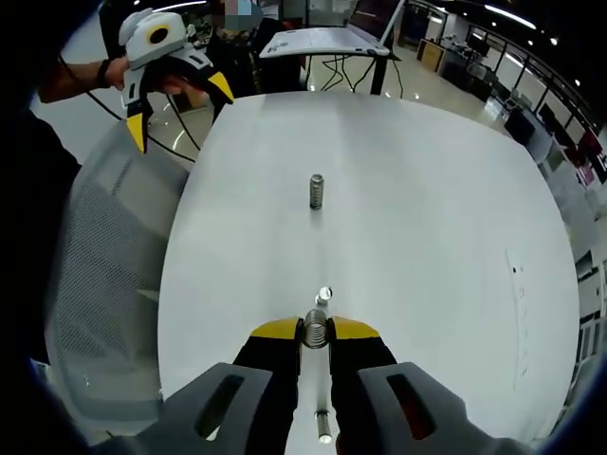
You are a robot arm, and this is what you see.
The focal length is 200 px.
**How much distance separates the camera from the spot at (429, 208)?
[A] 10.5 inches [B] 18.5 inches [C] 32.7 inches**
[A]

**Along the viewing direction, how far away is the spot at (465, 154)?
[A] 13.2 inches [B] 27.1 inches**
[A]

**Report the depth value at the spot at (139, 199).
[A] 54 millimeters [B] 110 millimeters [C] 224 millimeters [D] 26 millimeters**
[C]

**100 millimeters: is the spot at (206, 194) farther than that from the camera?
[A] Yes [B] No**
[A]

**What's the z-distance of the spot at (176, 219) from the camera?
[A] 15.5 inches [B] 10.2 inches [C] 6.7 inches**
[B]

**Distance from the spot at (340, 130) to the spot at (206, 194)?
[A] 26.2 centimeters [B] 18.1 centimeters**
[A]

